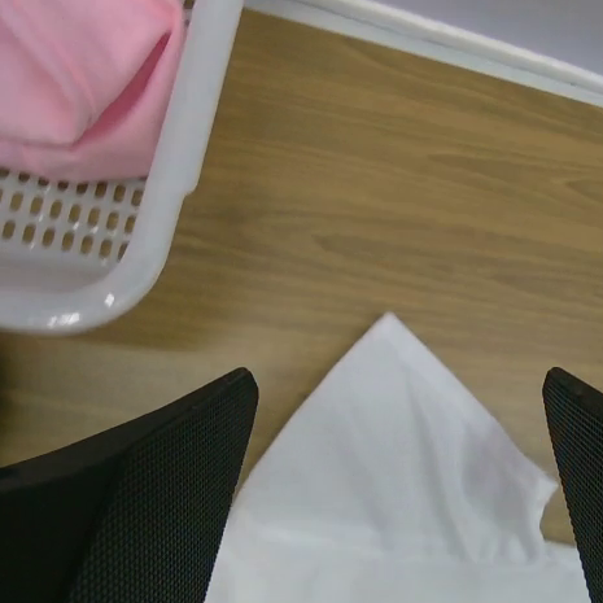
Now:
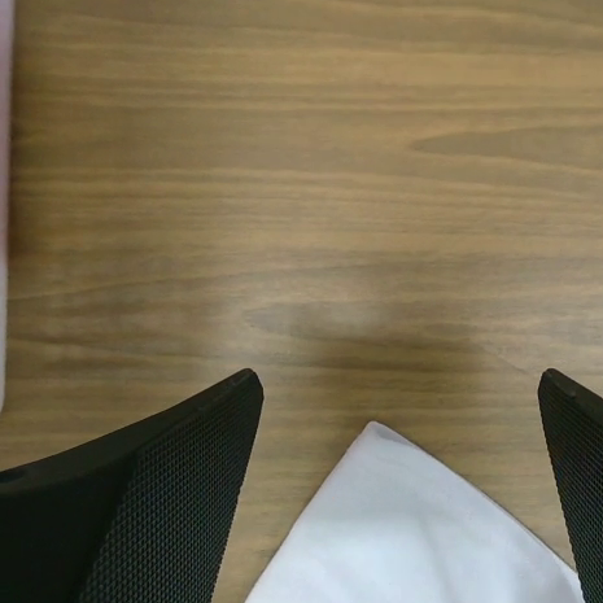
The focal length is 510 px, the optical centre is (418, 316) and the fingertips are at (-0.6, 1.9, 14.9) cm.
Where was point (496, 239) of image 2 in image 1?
[471, 218]
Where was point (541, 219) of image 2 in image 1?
[499, 211]
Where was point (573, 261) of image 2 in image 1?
[515, 238]
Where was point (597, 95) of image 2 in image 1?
[535, 150]
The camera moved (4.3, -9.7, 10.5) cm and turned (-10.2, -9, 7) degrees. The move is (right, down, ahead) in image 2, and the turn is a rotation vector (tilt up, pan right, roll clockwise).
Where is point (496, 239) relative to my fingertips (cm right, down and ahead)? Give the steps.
Match in image 1: (471, 218)
Lens distortion: small
Corrected for the turn = (471, 218) rotated by (10.2, 9, -7) degrees = (540, 104)
Parallax in y = 104 - 239 = -135 px
Pixels from centre = 104 - 316 = -212 px
Depth = (focal length * move down - pixels from centre * move ahead) / parallax = (510 * (-9.7) - (-212) * 10.5) / (-135) = (-4947 - (-2226)) / (-135) = -2721 / (-135) = 20.2 cm
Right of the camera = (x - centre x) * depth / focal length = (496 - 418) * 20.2 / 510 = 3.1 cm
Down from the camera = (y - centre y) * depth / focal length = (239 - 316) * 20.2 / 510 = -3.0 cm
From the fingertips = (right, down, depth) - fingertips = (3.1, -3.0, 20.2) - (-0.6, 1.9, 14.9) = (3.7, -4.9, 5.3) cm
Would the fingertips close on that exact spot? no
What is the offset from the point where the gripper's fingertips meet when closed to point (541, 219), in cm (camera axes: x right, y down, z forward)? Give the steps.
Match in image 1: (499, 211)
Lens distortion: small
Corrected for the turn = (499, 211) rotated by (10.2, 9, -7) degrees = (570, 90)
Parallax in y = 90 - 219 = -129 px
Pixels from centre = 90 - 316 = -226 px
Depth = (focal length * move down - pixels from centre * move ahead) / parallax = (510 * (-9.7) - (-226) * 10.5) / (-129) = (-4947 - (-2373)) / (-129) = -2574 / (-129) = 20.0 cm
Right of the camera = (x - centre x) * depth / focal length = (541 - 418) * 20.0 / 510 = 4.8 cm
Down from the camera = (y - centre y) * depth / focal length = (219 - 316) * 20.0 / 510 = -3.8 cm
From the fingertips = (right, down, depth) - fingertips = (4.8, -3.8, 20.0) - (-0.6, 1.9, 14.9) = (5.4, -5.7, 5.1) cm
Would the fingertips close on that exact spot? no
